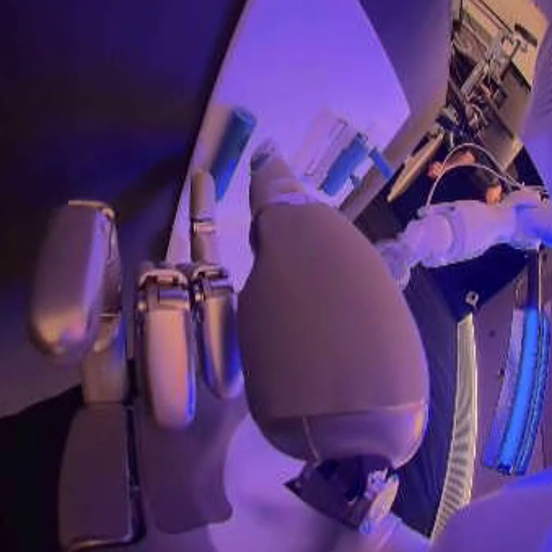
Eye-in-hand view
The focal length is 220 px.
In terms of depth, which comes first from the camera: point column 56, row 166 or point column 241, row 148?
Point column 56, row 166

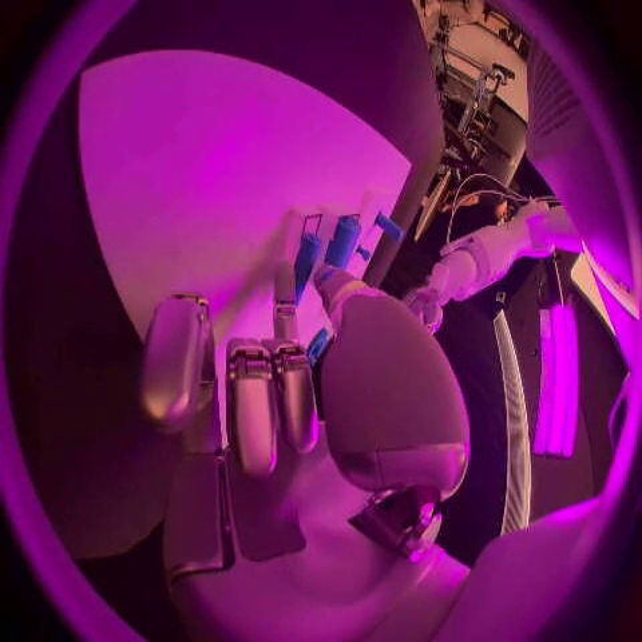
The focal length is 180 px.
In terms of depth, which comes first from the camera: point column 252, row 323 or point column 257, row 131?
Point column 257, row 131

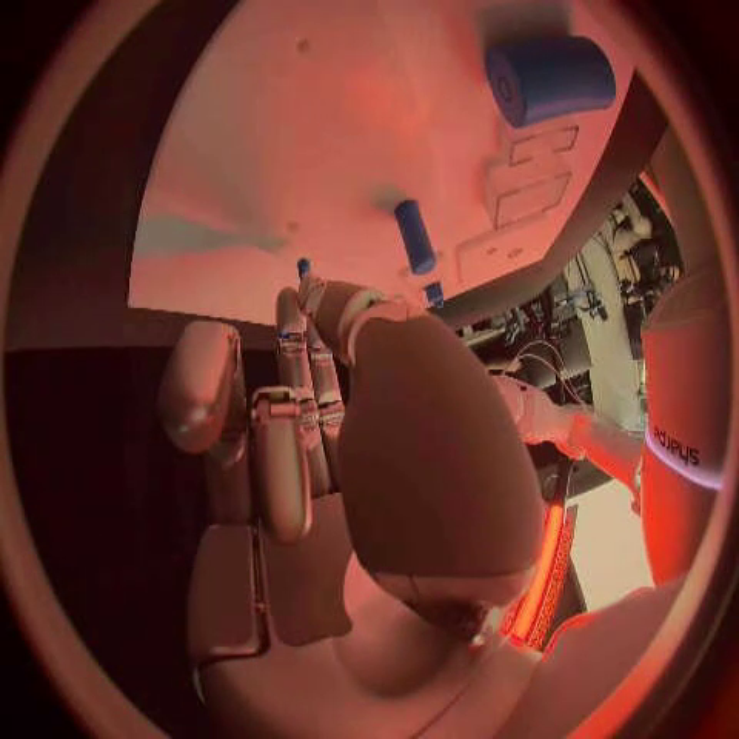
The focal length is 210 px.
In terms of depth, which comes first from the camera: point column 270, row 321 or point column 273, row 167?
Point column 273, row 167

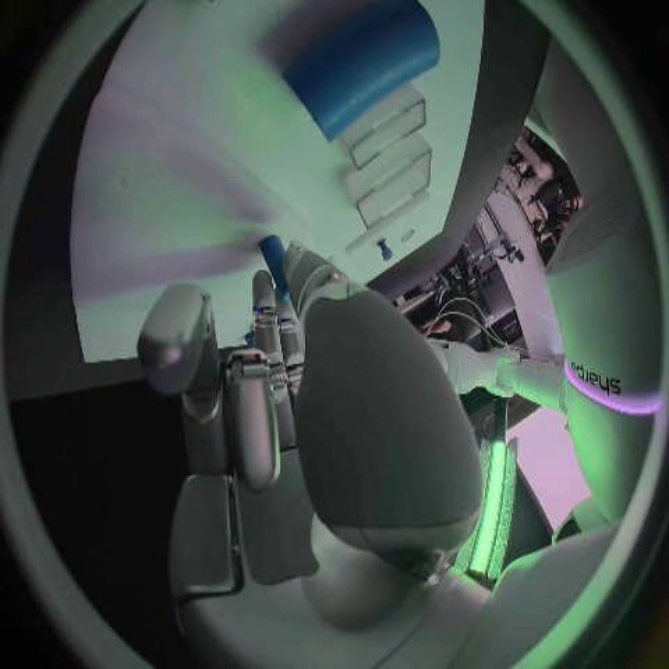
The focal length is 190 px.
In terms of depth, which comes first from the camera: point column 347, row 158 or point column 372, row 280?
Point column 347, row 158

